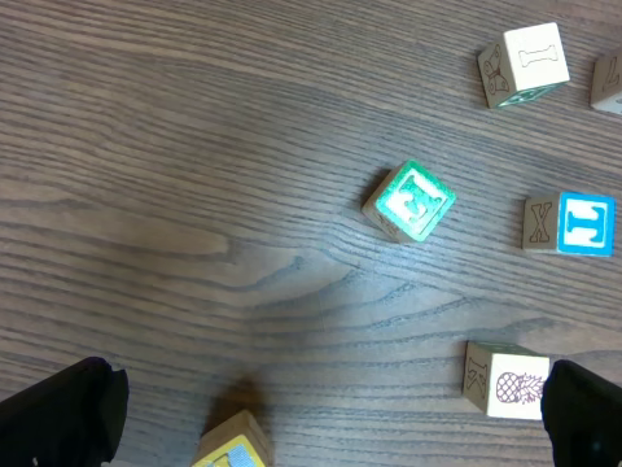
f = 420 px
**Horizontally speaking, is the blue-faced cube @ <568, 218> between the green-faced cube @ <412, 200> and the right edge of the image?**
Yes.

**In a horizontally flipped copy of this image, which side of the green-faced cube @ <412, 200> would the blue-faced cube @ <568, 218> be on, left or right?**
Left.

